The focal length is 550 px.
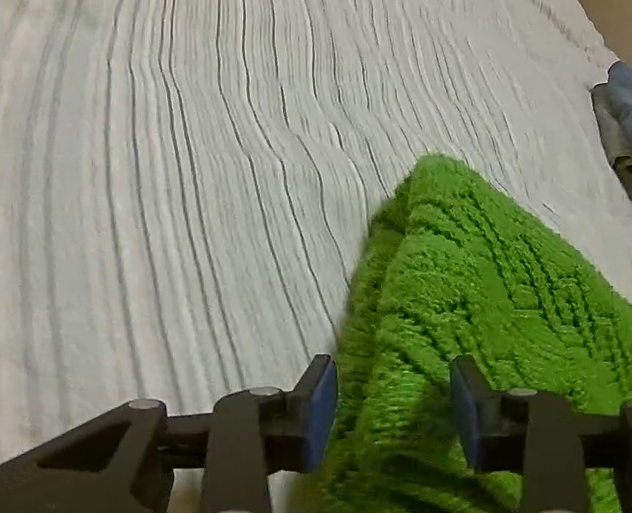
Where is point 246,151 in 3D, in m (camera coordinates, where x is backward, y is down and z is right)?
(-0.278, -0.053, -0.036)

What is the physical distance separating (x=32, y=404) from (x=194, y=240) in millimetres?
99

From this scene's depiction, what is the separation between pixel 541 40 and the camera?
78.1 cm

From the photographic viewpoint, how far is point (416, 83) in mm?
462

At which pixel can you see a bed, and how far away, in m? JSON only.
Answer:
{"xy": [109, 95], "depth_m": 0.248}

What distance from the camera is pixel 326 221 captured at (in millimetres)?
280

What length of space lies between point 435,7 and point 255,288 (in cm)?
47.3

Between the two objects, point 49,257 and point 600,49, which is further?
point 600,49

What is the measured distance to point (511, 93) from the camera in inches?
21.86

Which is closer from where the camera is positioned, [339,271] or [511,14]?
[339,271]

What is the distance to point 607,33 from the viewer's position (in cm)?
183.5

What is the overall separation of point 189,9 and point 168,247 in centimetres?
19.4

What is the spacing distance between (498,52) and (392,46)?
8.71 inches

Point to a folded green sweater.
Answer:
[496,295]

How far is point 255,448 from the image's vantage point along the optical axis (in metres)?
0.085

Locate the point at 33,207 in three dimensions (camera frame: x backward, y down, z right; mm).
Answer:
(-190, -18, -108)

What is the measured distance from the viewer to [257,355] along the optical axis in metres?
0.211

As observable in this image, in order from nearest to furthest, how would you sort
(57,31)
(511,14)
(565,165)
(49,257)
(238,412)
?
(238,412) < (49,257) < (57,31) < (565,165) < (511,14)

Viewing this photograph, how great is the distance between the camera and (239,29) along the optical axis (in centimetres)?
34.7
